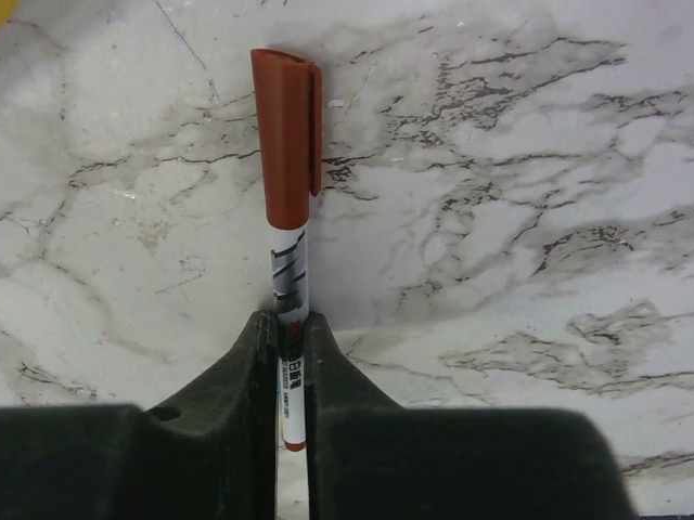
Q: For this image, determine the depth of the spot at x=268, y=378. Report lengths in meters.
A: 0.089
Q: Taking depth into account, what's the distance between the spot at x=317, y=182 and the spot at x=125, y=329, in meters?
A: 0.086
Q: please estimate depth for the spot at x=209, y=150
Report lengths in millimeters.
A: 116
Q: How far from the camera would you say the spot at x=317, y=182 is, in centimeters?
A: 11.7
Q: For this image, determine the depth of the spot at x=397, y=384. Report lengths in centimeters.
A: 16.8
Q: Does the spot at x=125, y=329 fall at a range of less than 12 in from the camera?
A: yes
